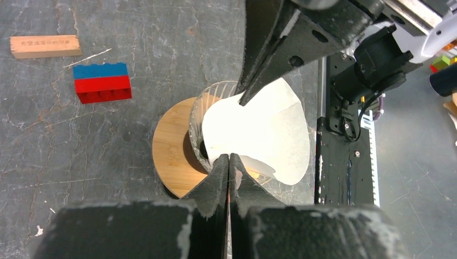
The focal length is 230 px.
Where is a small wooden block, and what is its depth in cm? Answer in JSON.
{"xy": [30, 47], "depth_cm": 30.1}
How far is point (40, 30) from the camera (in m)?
0.33
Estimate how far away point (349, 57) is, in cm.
51.7
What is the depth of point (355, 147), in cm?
43.9
